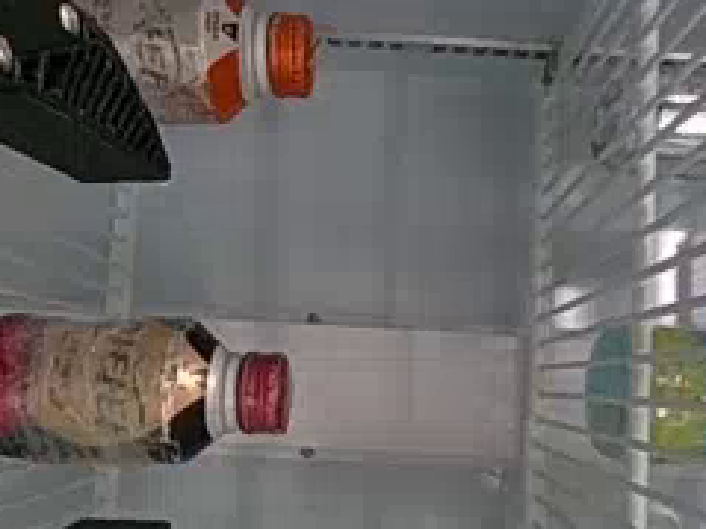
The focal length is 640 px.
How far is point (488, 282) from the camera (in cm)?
45.2
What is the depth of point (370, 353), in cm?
43.6
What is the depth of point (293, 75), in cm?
30.0
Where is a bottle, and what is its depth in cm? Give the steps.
Position in the image: (116, 394)
Edge pixels: (127, 462), (132, 321)
Apparent size = sqrt((132 - 127)^2 + (462 - 321)^2) = 141 px
Physical size: about 6.0 cm
Depth = focal length * physical size / apparent size = 640 * 6.0 / 141 = 27.2 cm
